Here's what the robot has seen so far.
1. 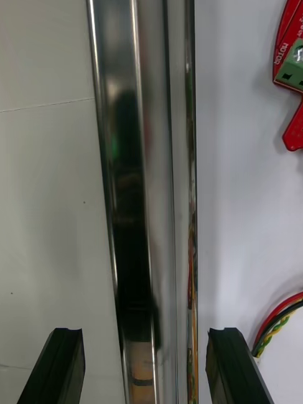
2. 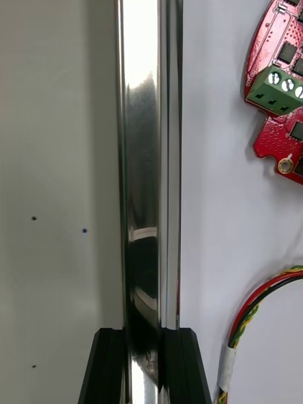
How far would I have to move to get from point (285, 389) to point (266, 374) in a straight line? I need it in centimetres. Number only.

1.7

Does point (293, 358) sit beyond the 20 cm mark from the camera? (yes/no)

No.

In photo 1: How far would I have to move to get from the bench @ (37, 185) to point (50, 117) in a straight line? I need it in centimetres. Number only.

2.7

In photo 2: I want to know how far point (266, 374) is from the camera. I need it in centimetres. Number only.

15.6

